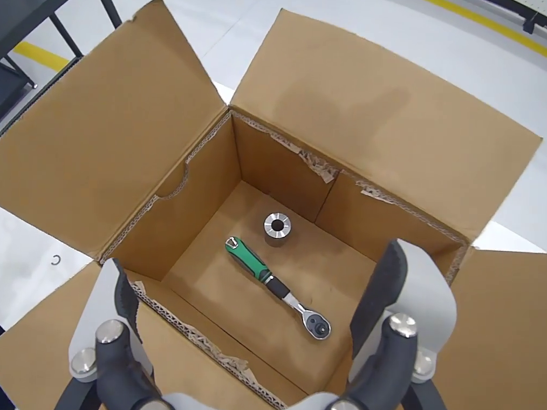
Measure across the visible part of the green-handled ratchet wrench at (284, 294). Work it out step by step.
Physical size ≈ 20.0 cm
Edges: (228, 238), (327, 336)
Size in the image = √((327 − 228)² + (336 − 238)²) = 139 px
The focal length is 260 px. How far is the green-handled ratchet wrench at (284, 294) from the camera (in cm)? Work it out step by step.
Depth = focal length × physical size ÷ size in the image = 260 × 20.0 ÷ 139 = 37.4 cm
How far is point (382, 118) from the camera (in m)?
0.265
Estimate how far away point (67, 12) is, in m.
1.577
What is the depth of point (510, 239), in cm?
40.6
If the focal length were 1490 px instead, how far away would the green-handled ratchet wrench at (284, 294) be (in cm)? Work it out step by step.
Depth = focal length × physical size ÷ size in the image = 1490 × 20.0 ÷ 139 = 214.4 cm
